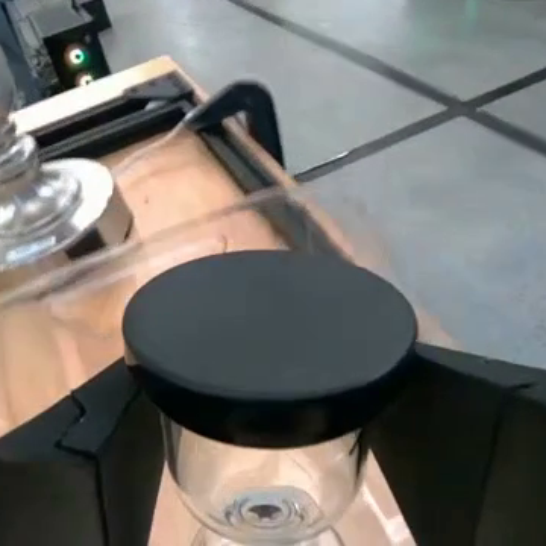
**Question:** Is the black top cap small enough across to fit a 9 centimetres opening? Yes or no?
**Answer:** yes

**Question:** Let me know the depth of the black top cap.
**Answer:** From the lens, the black top cap is about 8.0 centimetres away.

